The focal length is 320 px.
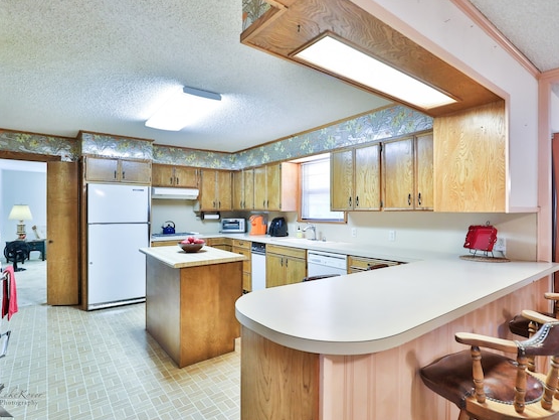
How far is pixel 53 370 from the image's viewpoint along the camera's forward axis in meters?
2.68

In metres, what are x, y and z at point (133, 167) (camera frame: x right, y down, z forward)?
(-2.11, -0.61, 4.67)

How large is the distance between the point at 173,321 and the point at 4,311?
1.20 meters

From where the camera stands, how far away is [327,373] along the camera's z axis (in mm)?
1050

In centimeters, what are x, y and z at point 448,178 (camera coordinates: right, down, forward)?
(127, -23, 234)

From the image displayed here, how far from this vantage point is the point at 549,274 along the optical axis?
2.31 m

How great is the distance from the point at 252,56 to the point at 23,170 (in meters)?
8.71

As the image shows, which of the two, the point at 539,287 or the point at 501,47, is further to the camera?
the point at 539,287

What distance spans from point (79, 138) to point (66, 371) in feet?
10.2

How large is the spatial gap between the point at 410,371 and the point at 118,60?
2.60 meters

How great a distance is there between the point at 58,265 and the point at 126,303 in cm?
106

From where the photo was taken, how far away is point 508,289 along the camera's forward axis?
1657 mm

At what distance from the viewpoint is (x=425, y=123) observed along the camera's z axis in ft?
9.46

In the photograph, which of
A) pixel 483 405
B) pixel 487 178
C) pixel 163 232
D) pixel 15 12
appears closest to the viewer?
pixel 483 405

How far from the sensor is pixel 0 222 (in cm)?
784

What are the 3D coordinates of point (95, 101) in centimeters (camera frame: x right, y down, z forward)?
(-179, -106, 314)

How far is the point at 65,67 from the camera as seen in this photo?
242cm

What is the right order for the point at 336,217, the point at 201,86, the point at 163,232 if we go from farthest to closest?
1. the point at 163,232
2. the point at 336,217
3. the point at 201,86

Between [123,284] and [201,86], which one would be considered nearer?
[201,86]

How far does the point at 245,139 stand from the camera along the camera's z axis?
4.81 meters

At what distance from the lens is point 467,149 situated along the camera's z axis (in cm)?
224

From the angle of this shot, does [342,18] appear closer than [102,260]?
Yes

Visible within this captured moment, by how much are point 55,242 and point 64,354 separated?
203cm
